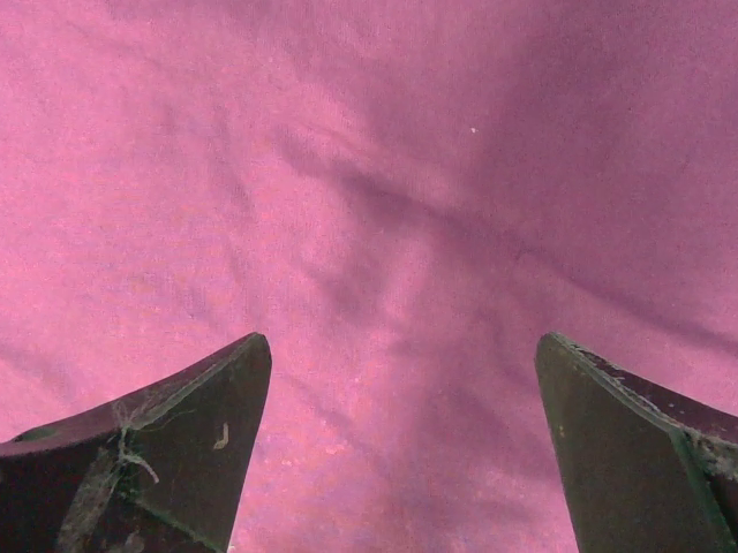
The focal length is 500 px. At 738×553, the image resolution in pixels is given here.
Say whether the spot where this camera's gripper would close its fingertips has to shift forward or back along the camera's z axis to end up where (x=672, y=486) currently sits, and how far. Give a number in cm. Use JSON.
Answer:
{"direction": "back", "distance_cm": 7.9}

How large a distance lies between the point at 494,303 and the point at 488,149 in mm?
66

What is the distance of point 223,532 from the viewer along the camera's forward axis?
0.115m

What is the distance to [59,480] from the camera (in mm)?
63

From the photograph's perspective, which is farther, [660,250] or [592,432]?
[660,250]

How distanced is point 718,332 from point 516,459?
105 mm

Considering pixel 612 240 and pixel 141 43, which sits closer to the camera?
pixel 612 240

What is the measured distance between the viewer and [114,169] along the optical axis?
9.39 inches

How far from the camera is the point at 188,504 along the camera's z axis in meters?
0.097

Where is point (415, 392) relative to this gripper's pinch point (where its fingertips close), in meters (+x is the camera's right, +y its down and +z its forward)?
(0.012, 0.035, 0.084)

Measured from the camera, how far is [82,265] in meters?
0.252

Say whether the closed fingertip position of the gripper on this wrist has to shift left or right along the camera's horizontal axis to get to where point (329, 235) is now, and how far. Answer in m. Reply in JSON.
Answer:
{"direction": "left", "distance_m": 0.027}

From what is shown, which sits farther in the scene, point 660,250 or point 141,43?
point 141,43

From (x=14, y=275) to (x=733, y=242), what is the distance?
1.091 ft

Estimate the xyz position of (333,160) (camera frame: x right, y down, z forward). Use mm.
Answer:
(-15, -50, 219)

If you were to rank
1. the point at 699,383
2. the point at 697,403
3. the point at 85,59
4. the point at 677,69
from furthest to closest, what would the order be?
the point at 85,59
the point at 699,383
the point at 677,69
the point at 697,403

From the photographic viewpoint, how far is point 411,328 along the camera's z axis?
227mm

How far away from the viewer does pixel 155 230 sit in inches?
9.48

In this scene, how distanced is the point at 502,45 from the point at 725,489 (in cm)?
18.3

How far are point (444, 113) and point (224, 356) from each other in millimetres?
137

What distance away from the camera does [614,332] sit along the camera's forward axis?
8.27 inches

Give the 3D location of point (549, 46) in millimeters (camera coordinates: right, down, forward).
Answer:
(72, -91, 193)

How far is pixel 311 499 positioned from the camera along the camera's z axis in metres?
0.255

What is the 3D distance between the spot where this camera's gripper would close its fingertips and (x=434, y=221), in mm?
81

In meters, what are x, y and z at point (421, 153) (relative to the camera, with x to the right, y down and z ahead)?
(0.022, -0.052, 0.211)

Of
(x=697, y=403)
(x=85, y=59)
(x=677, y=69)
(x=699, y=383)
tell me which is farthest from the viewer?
(x=85, y=59)

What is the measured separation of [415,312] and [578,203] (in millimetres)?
84
